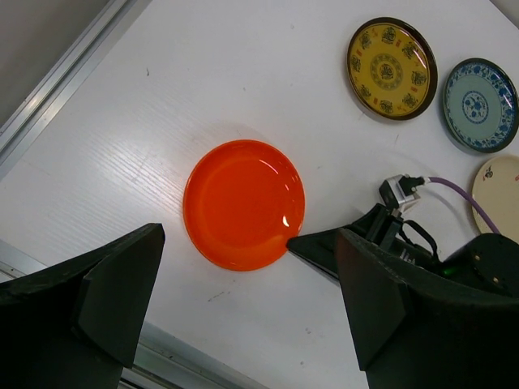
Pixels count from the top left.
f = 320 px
Q: Would moving the gripper 0.2 m in its pointing direction leave it still before the yellow-brown patterned plate near (392, 64)?
A: Yes.
